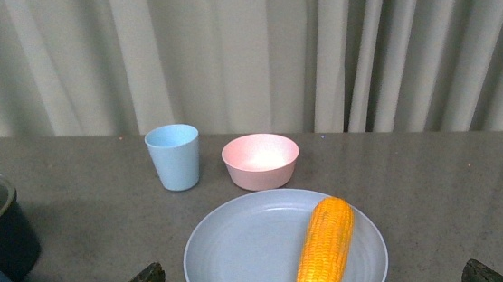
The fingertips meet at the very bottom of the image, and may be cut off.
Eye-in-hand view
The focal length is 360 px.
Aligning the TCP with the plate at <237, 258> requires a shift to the left.
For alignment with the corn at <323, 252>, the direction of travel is right.
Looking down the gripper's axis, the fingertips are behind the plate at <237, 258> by 0.251 m.
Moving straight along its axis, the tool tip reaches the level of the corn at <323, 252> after 0.212 m.
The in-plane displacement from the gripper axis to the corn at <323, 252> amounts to 0.033 m right and 0.170 m down.
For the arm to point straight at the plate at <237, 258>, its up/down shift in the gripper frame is 0.212 m down.
